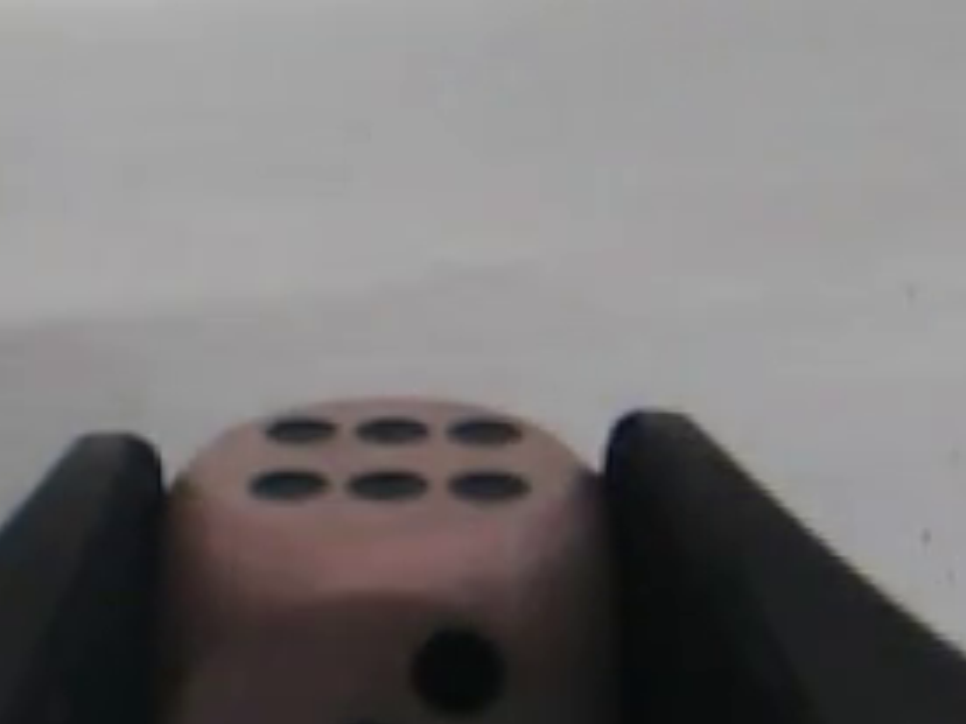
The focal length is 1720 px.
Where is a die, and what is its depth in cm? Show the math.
Position in the image: (390, 641)
Edges: (162, 692), (614, 692)
Span in the image = 614 − 162 = 452 px
True span ≈ 2.7 cm
Depth = focal length × true span ÷ span in the image = 1720 × 2.7 ÷ 452 = 10.3 cm
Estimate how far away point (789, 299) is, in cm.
24.5
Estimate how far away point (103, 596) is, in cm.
9.6
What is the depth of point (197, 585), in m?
0.103
